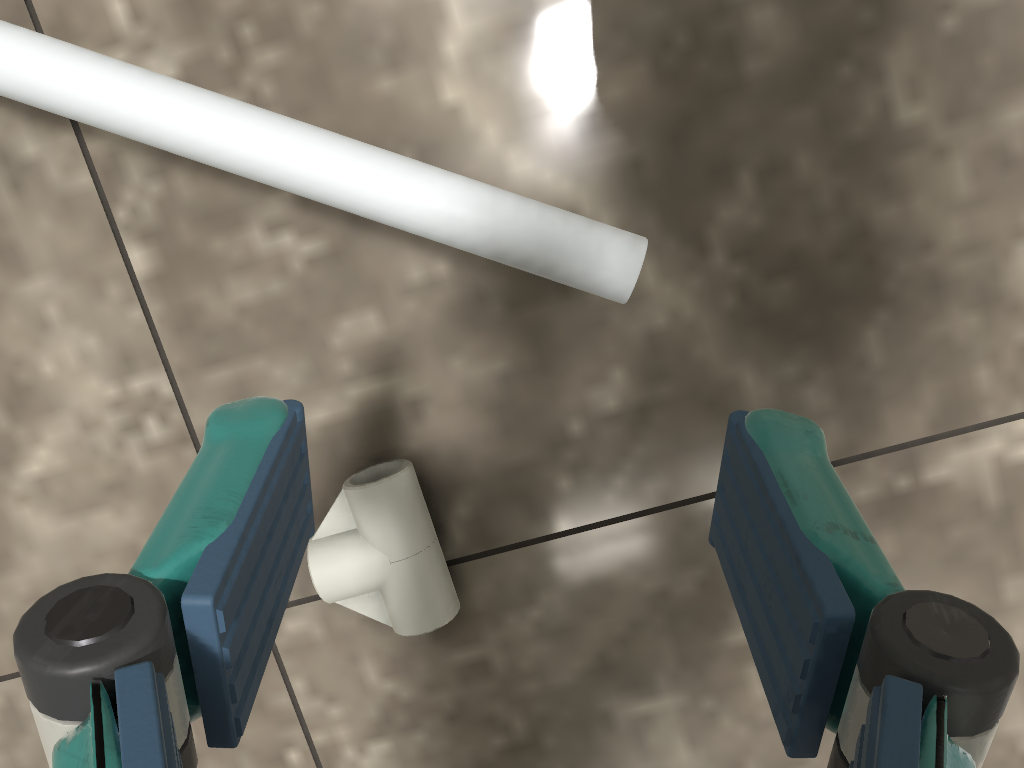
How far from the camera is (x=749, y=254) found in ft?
0.93

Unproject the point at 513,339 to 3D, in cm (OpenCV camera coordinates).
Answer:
(0.0, -1.4, 29.3)

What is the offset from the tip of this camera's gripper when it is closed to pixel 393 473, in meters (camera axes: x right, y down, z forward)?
(-0.037, 0.009, 0.151)

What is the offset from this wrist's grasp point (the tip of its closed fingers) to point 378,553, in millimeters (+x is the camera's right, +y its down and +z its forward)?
(-42, 34, 152)

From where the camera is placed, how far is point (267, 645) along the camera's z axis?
4.76 inches

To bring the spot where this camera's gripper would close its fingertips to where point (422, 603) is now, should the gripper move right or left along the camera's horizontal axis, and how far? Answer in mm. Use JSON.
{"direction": "left", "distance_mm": 28}

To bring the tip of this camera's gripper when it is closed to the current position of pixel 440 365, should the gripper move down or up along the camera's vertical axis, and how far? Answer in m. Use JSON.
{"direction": "up", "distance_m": 0.025}

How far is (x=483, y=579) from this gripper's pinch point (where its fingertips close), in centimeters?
18.3

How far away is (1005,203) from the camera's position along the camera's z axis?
277 mm

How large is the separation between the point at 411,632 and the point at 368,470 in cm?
5.3

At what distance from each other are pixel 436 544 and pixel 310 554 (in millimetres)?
40

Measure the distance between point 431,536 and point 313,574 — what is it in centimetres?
3.8

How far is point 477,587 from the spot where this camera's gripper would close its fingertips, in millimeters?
184

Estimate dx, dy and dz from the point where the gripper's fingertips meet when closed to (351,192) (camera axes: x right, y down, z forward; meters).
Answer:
(-0.036, -0.061, 0.069)

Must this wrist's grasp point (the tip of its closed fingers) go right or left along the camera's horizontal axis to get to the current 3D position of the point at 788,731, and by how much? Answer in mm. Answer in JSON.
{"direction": "right", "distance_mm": 33}

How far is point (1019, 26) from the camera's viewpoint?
0.27 metres

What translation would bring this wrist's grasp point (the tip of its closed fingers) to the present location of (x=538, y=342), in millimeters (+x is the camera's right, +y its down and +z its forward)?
(8, -32, 157)

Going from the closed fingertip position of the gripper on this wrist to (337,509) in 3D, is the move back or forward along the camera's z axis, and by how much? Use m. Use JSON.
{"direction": "forward", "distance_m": 0.157}

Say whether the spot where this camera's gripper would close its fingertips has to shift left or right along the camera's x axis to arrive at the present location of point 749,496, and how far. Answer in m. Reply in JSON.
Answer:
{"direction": "right", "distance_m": 0.032}

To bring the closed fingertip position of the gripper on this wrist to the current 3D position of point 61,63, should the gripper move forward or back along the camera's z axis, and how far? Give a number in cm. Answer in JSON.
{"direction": "forward", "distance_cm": 6.6}
